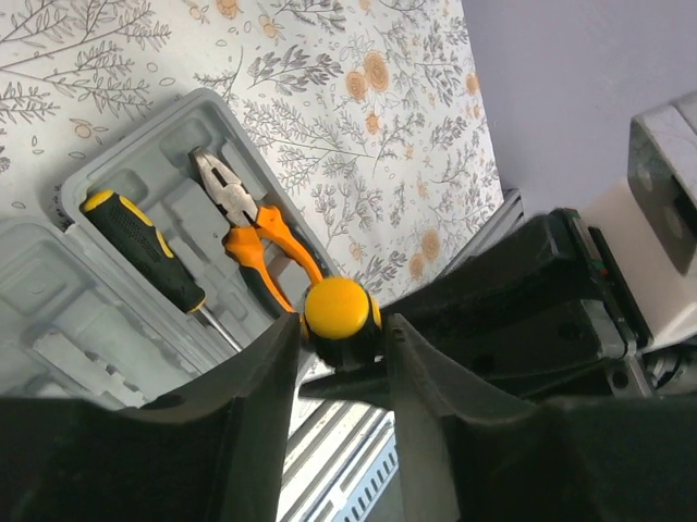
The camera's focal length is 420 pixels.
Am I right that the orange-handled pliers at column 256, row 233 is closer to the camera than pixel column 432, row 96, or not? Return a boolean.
true

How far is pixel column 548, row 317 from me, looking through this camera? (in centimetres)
It's 14.8 centimetres away.

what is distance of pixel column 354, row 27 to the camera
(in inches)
Looks like 15.9 inches.

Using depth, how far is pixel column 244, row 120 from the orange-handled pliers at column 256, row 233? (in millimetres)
Close to 85 millimetres.

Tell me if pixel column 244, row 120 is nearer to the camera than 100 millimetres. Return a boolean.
false

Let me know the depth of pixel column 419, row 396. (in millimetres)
The depth is 80 millimetres.

